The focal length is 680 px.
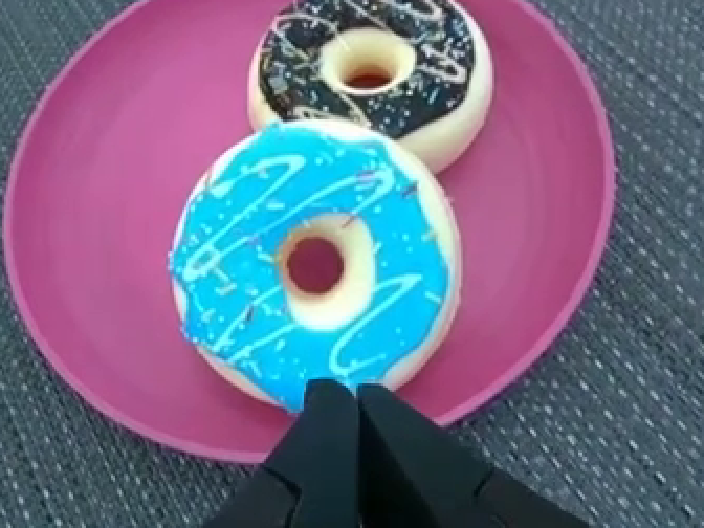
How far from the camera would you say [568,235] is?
8.28 inches

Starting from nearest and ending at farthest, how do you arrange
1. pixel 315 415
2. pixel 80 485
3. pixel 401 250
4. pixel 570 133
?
pixel 315 415 < pixel 401 250 < pixel 80 485 < pixel 570 133

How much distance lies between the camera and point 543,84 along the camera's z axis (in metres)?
0.233

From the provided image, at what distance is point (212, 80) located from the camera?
26.5 centimetres

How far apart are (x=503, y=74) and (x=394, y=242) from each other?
3.62 inches

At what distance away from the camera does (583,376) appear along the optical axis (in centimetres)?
20.9

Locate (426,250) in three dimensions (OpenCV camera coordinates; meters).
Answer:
(0.019, -0.003, 0.181)

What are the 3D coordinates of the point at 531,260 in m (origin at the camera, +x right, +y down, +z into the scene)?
(0.054, -0.001, 0.214)

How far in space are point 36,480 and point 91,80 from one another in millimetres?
145

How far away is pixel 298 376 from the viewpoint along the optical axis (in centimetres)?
18.2

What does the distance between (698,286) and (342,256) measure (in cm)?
11.3

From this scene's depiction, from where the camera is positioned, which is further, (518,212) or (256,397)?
(518,212)

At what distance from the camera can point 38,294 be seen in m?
0.210

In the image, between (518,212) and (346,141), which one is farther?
(518,212)

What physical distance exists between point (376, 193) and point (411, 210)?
0.034 ft

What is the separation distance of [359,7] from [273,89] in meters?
0.045

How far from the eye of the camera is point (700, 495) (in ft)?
0.630

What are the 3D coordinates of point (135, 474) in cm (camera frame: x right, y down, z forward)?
(-6.7, 6.5, 20.4)

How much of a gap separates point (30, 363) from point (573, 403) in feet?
0.576

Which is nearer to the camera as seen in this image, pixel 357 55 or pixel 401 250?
pixel 401 250

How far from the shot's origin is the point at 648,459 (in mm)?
197

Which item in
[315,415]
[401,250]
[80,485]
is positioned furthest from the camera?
[80,485]

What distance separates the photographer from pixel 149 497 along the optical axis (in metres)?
0.201
